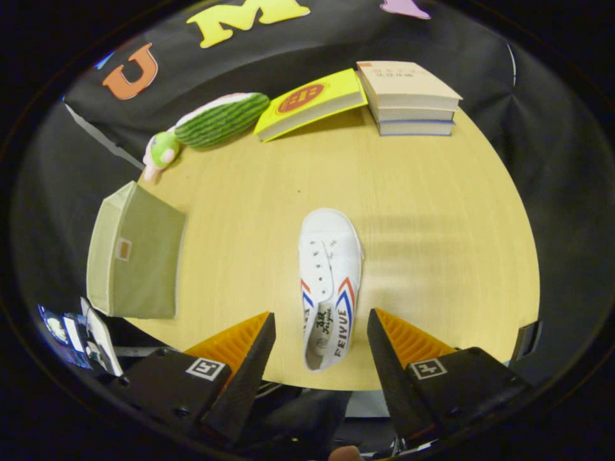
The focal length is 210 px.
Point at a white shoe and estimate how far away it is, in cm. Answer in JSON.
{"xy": [329, 281], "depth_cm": 24.7}
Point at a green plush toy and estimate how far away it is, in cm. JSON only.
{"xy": [209, 125], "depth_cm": 38.6}
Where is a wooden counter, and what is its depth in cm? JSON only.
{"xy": [432, 242], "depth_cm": 28.3}
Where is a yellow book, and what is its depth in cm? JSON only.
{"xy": [311, 103], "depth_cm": 33.4}
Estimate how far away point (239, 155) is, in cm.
44.9
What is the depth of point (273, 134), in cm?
41.5
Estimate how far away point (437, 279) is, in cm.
26.1
